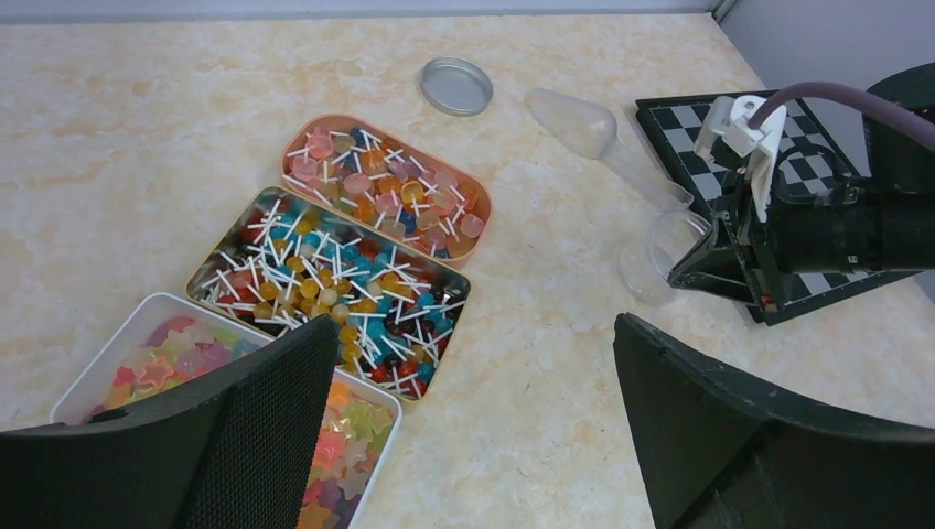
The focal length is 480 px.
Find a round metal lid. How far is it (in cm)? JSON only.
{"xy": [455, 86], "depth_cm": 56.2}
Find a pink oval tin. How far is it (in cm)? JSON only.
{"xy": [331, 117], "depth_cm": 44.3}
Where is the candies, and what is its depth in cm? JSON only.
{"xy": [165, 364], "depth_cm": 33.1}
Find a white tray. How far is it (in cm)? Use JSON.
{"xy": [110, 347], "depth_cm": 31.3}
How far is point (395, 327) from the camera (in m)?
0.391
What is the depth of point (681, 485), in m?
0.099
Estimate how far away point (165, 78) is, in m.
0.463
